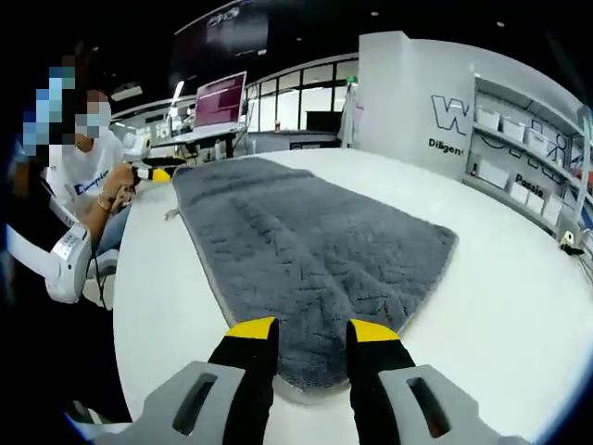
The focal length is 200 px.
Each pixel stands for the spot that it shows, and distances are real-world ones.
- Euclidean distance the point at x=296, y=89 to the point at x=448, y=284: 5001mm.
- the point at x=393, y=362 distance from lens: 61mm.
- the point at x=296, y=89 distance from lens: 3772mm.
